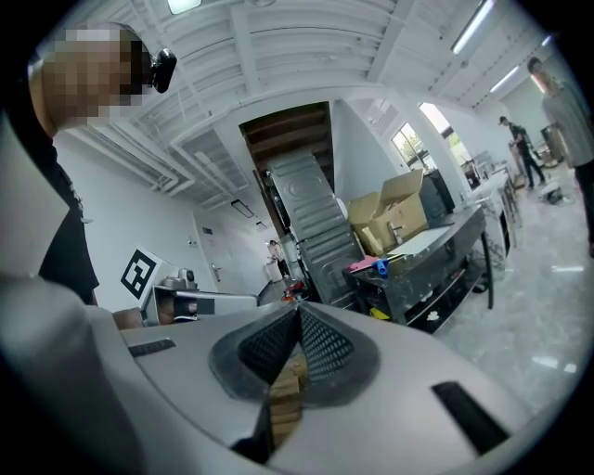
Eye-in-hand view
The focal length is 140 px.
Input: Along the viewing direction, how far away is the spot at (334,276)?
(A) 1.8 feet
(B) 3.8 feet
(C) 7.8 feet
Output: (B)
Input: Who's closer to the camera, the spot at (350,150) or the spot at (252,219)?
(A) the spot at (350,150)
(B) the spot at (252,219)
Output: (A)
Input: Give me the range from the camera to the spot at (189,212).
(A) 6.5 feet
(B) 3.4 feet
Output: (A)
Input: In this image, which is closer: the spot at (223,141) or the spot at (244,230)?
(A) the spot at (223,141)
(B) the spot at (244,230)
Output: (A)
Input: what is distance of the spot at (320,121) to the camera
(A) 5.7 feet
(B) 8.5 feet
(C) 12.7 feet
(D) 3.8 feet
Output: (A)
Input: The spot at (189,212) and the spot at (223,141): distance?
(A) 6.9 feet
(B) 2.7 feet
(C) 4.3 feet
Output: (C)
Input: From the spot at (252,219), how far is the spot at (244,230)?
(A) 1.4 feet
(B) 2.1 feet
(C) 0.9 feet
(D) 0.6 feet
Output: (A)
